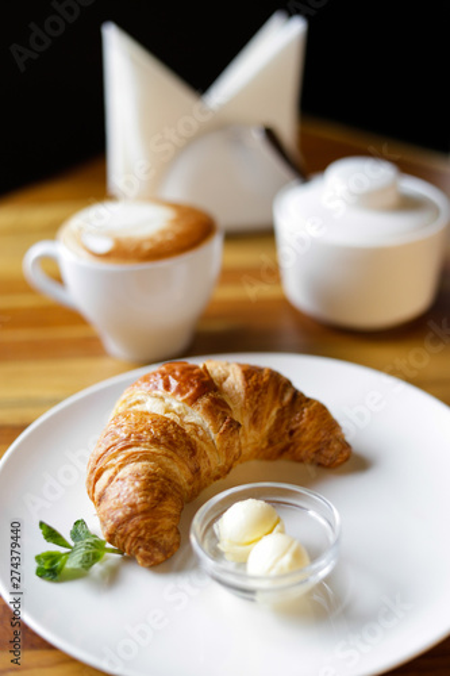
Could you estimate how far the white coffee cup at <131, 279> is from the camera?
about 68.8 centimetres
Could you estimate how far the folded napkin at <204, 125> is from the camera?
about 84.6 centimetres
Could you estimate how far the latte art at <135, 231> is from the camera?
about 70.9 centimetres
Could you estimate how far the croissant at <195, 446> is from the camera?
about 59.6 centimetres
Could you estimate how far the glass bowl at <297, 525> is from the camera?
about 57.8 centimetres
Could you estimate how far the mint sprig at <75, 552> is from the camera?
about 56.2 centimetres
